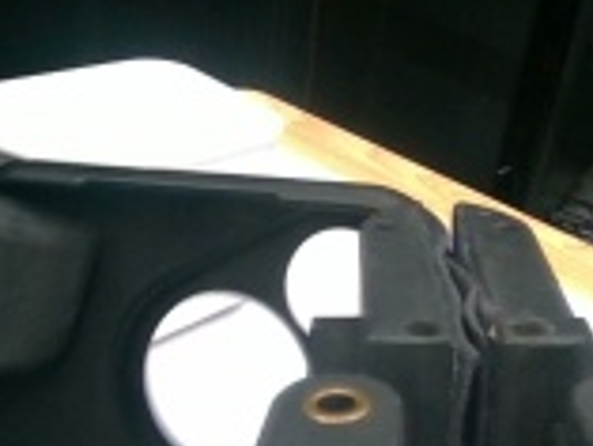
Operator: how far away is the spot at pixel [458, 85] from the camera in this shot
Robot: 160.3 centimetres.
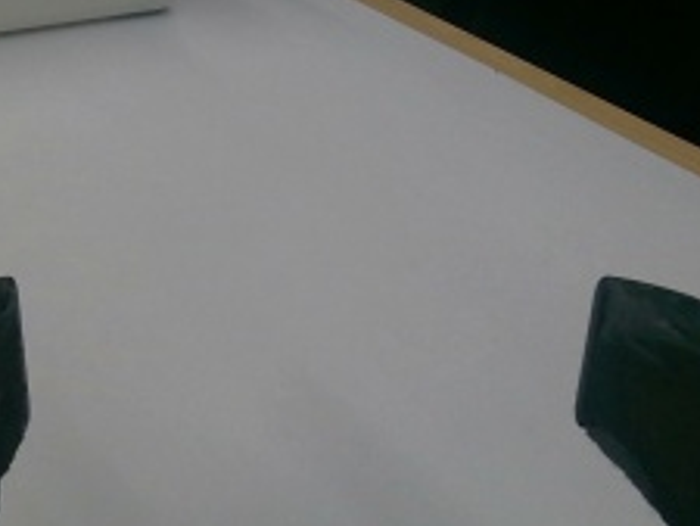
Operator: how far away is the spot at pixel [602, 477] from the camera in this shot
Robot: 21.9 centimetres.
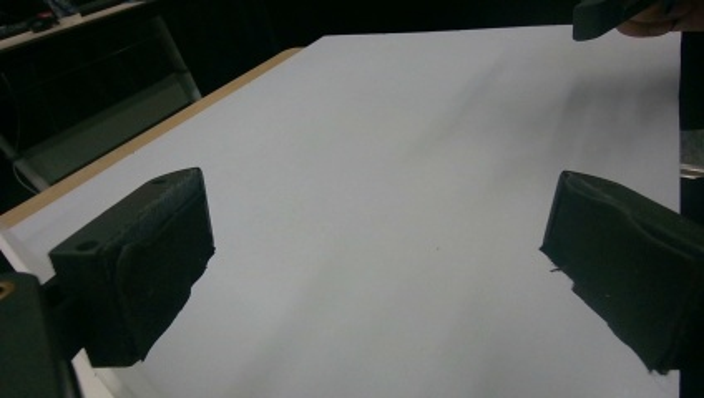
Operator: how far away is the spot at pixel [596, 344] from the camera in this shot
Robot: 16.2 centimetres.
